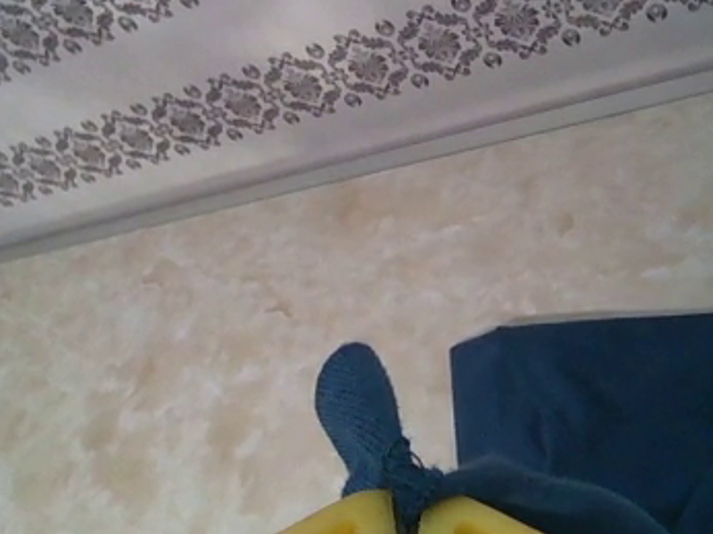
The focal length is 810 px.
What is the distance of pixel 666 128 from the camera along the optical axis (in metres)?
0.523

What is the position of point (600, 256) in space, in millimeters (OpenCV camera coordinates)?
(153, -7, 501)

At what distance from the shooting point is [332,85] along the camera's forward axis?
62.9 cm

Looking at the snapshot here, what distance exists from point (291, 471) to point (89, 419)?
217mm

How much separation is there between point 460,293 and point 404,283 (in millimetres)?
47

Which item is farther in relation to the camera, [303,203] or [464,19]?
[303,203]

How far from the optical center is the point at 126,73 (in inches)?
25.73

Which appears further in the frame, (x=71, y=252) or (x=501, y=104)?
(x=71, y=252)

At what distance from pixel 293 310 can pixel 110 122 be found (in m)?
0.248

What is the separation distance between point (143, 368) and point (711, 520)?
0.453 metres

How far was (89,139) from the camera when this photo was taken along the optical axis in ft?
2.415

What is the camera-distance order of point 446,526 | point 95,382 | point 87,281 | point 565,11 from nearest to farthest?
point 446,526 → point 565,11 → point 95,382 → point 87,281

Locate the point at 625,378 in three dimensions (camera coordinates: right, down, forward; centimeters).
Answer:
(15.0, 6.2, 44.7)

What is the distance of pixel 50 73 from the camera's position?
0.667 m

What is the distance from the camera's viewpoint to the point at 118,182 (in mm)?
787

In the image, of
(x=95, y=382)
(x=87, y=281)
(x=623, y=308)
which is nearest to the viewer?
(x=623, y=308)

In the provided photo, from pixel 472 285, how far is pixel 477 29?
0.180m

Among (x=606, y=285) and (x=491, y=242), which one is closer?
(x=606, y=285)

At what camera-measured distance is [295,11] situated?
0.571 m

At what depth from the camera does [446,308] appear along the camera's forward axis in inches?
21.39

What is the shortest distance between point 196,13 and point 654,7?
32.1cm

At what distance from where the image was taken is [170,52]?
62.5 centimetres

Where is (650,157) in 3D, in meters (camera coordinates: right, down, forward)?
(0.192, -0.071, 0.518)
